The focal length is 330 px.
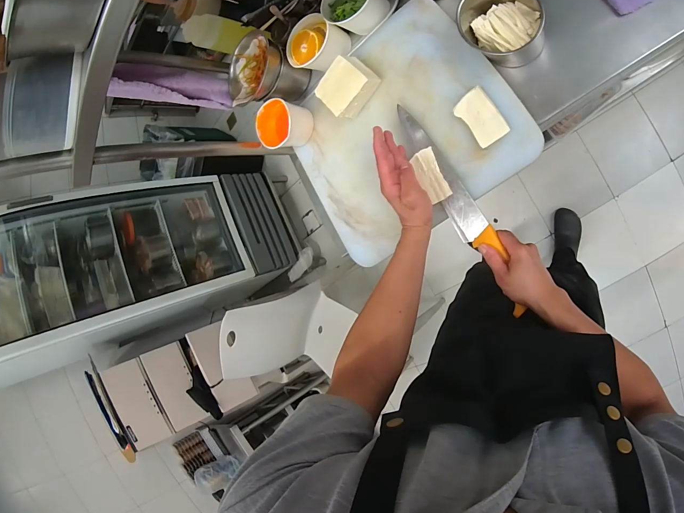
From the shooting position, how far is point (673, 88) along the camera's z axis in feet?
2.002

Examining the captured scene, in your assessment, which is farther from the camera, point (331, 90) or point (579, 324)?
point (331, 90)

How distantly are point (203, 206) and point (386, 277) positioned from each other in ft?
4.437

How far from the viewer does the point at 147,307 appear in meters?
1.199

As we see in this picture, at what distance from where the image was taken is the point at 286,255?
64.18 inches

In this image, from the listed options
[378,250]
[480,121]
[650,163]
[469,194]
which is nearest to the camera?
[480,121]

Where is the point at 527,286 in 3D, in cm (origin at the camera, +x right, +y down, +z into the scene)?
(23.8, 4.2, 38.3)

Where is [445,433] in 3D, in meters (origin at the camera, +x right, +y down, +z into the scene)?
(0.075, 0.140, 0.224)

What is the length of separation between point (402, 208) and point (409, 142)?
0.123 meters

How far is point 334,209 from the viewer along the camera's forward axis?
0.619 m

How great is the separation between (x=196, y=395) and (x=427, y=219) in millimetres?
1155

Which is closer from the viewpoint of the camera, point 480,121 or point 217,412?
point 480,121

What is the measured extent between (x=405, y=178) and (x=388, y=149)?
62mm

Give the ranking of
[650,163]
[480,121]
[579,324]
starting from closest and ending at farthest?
[579,324] < [480,121] < [650,163]

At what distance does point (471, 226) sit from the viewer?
18.12 inches

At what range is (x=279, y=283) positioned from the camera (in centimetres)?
191.7

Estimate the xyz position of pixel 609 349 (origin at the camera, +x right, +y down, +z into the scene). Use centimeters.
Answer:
(26.4, 10.2, 24.6)

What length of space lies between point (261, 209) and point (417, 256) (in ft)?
4.239

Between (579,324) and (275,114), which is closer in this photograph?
(579,324)

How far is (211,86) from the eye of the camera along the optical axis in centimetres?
63.1

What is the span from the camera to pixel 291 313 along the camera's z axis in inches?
49.98

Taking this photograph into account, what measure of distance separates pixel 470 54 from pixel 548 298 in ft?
1.214

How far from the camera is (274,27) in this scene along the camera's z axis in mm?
552
